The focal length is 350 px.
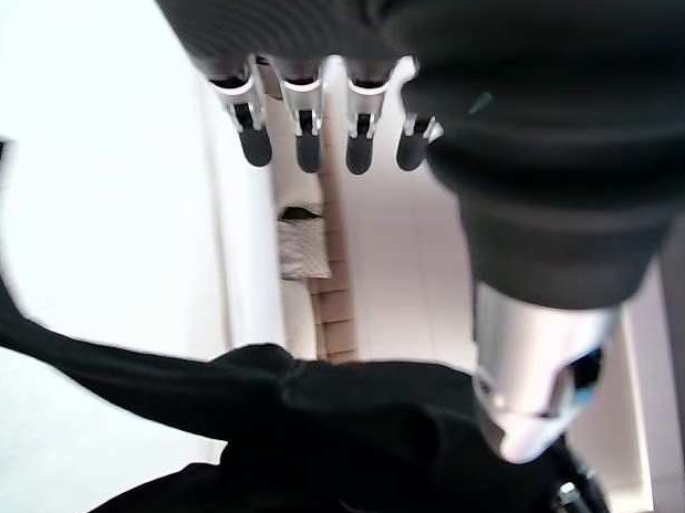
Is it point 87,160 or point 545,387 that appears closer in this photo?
point 545,387

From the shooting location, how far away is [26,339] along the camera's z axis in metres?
0.115

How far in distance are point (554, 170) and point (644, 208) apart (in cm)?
1.3

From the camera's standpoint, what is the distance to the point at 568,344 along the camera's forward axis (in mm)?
63

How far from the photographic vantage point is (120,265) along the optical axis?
1.595 ft

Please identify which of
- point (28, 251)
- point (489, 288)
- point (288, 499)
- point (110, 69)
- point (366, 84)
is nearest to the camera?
point (489, 288)

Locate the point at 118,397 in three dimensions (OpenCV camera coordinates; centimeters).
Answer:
(-7.0, 4.4, 10.8)

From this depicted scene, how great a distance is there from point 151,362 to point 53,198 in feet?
1.304

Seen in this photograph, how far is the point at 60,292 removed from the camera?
0.392 meters

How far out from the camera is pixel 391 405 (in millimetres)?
105

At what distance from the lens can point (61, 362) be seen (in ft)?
0.368

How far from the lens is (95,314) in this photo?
0.437 metres

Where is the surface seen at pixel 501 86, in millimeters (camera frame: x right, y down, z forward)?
(21, -23, 48)

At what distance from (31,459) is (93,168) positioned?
336 millimetres

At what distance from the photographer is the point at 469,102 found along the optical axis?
51 mm

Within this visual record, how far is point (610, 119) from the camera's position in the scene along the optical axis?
0.044 m

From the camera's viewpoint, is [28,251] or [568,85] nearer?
[568,85]

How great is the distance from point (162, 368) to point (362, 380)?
0.211 ft

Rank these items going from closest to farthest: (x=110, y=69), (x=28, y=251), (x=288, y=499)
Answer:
(x=288, y=499), (x=28, y=251), (x=110, y=69)

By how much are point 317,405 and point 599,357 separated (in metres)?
0.075

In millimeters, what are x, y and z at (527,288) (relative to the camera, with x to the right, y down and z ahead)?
(32, 6, 60)

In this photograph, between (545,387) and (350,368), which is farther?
(350,368)

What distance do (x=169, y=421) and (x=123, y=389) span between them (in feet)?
0.057
